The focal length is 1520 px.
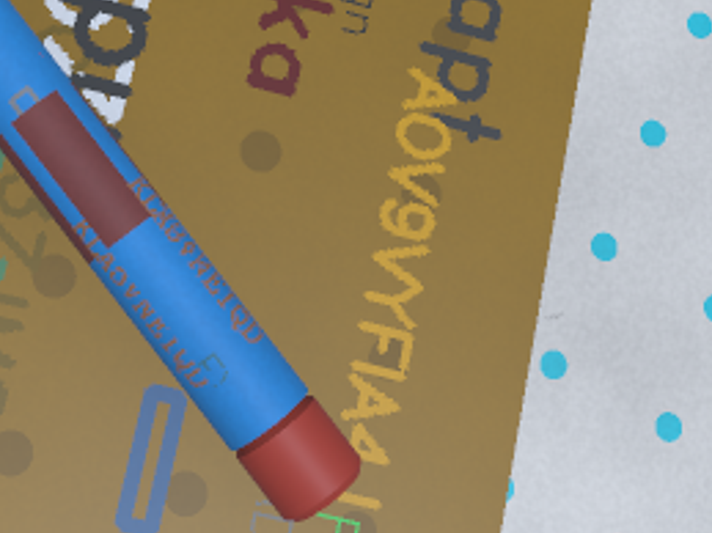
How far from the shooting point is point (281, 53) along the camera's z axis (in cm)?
18.3

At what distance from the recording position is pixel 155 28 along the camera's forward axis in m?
0.18

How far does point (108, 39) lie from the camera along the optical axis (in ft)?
0.58

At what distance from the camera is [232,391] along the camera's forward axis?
0.17 m

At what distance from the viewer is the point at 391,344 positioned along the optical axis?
0.18 metres

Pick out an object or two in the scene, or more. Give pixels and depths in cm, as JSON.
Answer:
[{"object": "marker", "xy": [75, 168], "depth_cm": 16.3}]
